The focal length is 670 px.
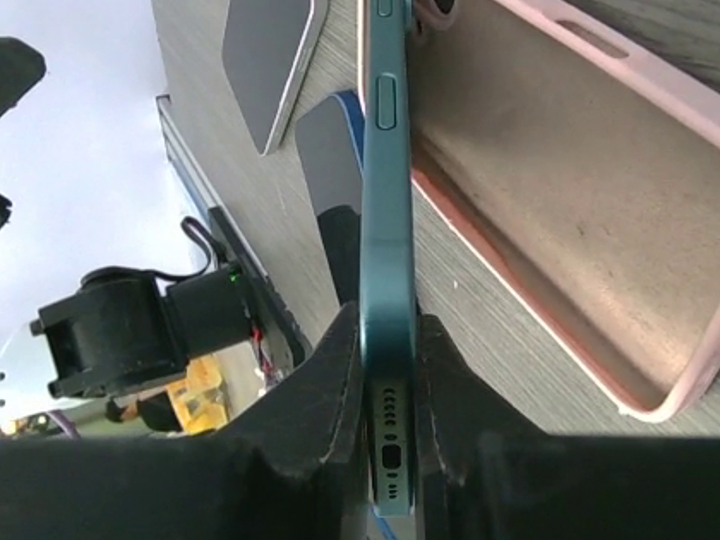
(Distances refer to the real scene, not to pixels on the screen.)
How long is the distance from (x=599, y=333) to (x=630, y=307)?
16mm

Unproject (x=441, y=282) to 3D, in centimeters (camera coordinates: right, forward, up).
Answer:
(3.0, 24.6, -0.4)

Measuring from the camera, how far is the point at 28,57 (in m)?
0.234

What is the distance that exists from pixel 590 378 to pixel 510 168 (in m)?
0.062

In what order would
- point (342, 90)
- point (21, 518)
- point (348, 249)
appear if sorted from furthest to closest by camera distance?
point (348, 249)
point (342, 90)
point (21, 518)

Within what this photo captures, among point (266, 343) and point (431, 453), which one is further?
point (266, 343)

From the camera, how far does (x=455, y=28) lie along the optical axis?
18.7 centimetres

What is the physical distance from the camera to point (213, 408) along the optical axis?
98.0 centimetres

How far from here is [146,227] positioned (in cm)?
85.1

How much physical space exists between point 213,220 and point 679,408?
0.500m

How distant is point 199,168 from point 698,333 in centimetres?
55.7

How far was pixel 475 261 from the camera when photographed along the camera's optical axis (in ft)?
0.721

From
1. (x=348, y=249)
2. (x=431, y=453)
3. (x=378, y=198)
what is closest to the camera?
(x=431, y=453)

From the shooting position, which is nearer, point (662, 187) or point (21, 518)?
point (21, 518)

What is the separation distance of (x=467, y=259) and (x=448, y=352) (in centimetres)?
11.6

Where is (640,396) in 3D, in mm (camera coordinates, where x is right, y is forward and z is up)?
(67, 158, -30)

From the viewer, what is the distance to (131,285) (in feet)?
1.633

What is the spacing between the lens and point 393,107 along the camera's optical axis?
0.121 meters

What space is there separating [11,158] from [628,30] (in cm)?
72.8

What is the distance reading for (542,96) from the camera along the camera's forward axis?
0.163m

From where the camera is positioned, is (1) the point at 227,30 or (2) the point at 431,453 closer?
(2) the point at 431,453

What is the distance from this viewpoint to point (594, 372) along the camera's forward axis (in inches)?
6.45

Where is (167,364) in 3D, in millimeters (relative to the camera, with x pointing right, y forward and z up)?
(-139, 498, -68)
